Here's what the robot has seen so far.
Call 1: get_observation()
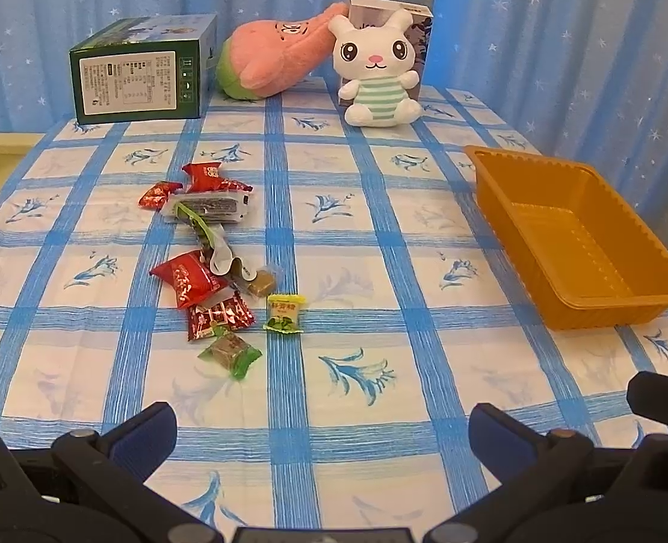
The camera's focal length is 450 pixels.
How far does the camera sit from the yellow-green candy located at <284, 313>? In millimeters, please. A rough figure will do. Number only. 364
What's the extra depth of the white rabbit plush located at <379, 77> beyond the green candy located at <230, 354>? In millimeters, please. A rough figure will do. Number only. 307
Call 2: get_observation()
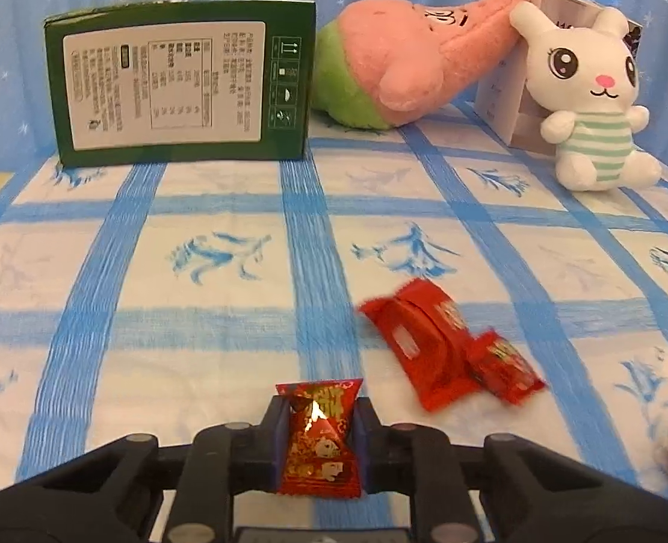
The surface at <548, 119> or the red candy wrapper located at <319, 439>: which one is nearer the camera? red candy wrapper located at <319, 439>
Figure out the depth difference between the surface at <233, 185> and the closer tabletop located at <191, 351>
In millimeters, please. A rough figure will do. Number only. 118
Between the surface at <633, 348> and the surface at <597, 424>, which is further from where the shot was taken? surface at <633, 348>
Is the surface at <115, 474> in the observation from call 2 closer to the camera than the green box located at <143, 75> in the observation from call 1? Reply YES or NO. YES
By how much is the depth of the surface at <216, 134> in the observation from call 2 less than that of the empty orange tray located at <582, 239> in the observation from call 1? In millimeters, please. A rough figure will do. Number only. 205
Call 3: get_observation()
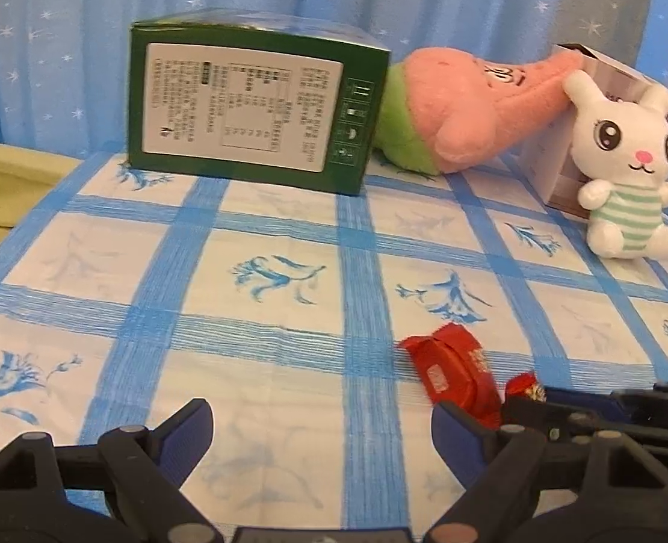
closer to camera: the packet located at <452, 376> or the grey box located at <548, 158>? packet
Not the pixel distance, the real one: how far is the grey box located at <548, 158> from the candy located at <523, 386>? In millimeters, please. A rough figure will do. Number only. 366
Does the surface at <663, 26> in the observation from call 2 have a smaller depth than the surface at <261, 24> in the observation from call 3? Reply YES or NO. NO
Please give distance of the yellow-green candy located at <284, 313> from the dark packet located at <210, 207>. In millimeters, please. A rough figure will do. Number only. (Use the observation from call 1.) 154
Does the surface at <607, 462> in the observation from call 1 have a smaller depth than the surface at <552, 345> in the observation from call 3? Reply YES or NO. YES
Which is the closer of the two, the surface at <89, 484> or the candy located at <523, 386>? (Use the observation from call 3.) surface at <89, 484>
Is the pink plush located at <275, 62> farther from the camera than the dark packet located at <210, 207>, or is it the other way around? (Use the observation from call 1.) pink plush
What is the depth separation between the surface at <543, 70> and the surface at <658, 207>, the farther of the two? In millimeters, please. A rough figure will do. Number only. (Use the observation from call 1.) 197
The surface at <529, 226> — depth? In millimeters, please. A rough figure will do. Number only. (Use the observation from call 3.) 414
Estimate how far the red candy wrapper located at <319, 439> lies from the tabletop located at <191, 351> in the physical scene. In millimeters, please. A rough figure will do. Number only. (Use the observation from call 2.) 85
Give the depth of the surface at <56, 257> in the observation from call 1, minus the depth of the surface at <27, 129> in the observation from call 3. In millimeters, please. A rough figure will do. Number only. -468
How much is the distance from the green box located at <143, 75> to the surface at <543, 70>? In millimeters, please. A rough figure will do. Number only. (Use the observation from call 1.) 815
